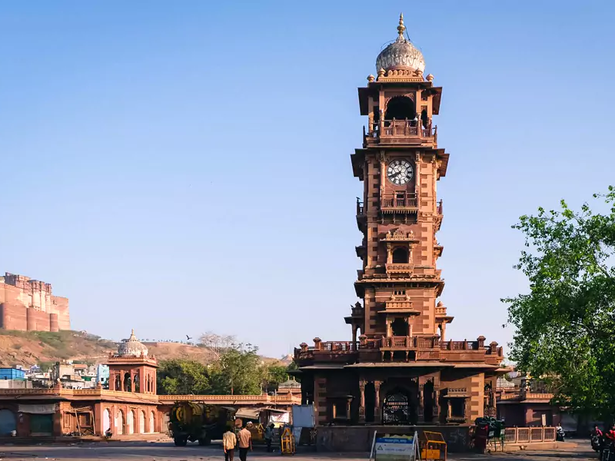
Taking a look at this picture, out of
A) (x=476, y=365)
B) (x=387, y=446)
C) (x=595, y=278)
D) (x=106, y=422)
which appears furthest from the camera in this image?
(x=106, y=422)

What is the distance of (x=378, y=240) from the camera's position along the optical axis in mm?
61823

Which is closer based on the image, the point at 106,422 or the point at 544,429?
the point at 544,429

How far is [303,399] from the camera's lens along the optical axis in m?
65.4

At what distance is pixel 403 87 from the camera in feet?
207

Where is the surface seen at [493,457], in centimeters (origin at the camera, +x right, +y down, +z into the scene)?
(936, 1146, 4745)

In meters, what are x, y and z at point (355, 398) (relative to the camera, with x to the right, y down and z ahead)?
(3.04, 10.61, 59.68)

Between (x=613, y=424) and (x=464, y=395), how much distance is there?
29.7 ft

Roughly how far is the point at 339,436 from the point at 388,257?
12.9m

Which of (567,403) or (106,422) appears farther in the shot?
(106,422)

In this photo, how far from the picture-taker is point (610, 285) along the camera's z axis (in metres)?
45.4

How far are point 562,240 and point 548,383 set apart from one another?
18.7m

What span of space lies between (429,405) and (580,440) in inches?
893

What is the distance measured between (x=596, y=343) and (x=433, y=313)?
15.3m

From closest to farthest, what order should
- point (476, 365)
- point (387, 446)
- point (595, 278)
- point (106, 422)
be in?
point (387, 446) → point (595, 278) → point (476, 365) → point (106, 422)

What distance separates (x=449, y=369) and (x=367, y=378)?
5.14 m

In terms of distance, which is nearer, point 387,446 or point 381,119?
point 387,446

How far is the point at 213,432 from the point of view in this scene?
63.1 metres

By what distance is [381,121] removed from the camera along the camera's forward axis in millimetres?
62628

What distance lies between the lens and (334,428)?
54.5 meters

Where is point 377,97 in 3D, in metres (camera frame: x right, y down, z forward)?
(4.76, -8.97, 63.88)

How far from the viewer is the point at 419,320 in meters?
60.8

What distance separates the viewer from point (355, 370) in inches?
2312
